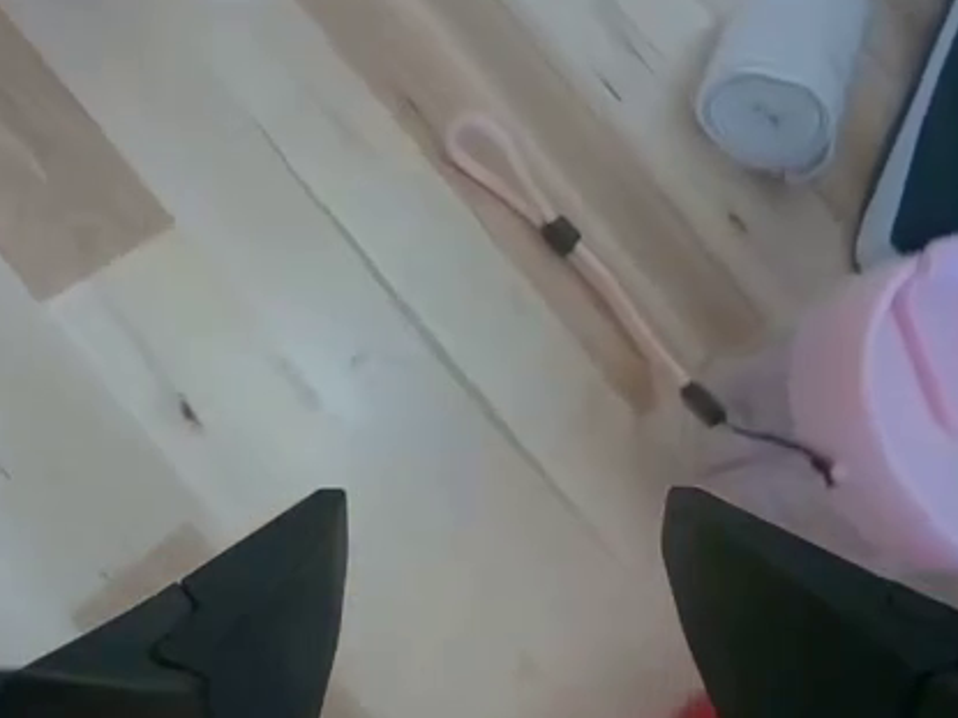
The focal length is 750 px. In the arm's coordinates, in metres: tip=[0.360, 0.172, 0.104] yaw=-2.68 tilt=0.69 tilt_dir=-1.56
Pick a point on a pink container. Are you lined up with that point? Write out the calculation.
Pink container: pixel (919, 382)
Spot straight below the gripper: (331, 548)
Error right in the image ~ 0.146 m
Error up in the image ~ 0.045 m
Image right, in the arm's axes = (cos(yaw), sin(yaw)) = (cos(-2.68), sin(-2.68)) = (-0.895, -0.445)
Image up, in the arm's axes = (-sin(yaw), cos(yaw)) = (0.445, -0.895)
Move = error right * image right + error up * image up = 0.146 * (-0.895, -0.445) + 0.045 * (0.445, -0.895) = (-0.111, -0.105) m
Target = tip + move = (0.360, 0.172) + (-0.111, -0.105) = (0.249, 0.067) m
Length of the move = sqrt((-0.111)**2 + (-0.105)**2) = 0.153 m
Lined up (within 0.02 m)? 0.153 >= 0.02, so no
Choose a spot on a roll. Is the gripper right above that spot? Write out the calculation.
Roll: pixel (781, 70)
Spot straight below the gripper: (331, 548)
Error right in the image ~ 0.161 m
Error up in the image ~ 0.181 m
Image right, in the arm's axes = (cos(yaw), sin(yaw)) = (cos(-2.68), sin(-2.68)) = (-0.895, -0.445)
Image up, in the arm's axes = (-sin(yaw), cos(yaw)) = (0.445, -0.895)
Move = error right * image right + error up * image up = 0.161 * (-0.895, -0.445) + 0.181 * (0.445, -0.895) = (-0.064, -0.234) m
Target = tip + move = (0.360, 0.172) + (-0.064, -0.234) = (0.296, -0.062) m
Length of the move = sqrt((-0.064)**2 + (-0.234)**2) = 0.243 m
Lined up (within 0.02 m)? 0.243 >= 0.02, so no
